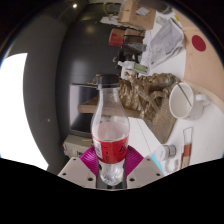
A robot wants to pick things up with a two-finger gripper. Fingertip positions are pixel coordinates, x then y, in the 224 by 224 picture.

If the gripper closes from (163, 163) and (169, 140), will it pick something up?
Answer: Yes

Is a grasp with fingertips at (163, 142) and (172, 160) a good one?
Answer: Yes

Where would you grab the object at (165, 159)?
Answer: [[165, 163], [166, 141]]

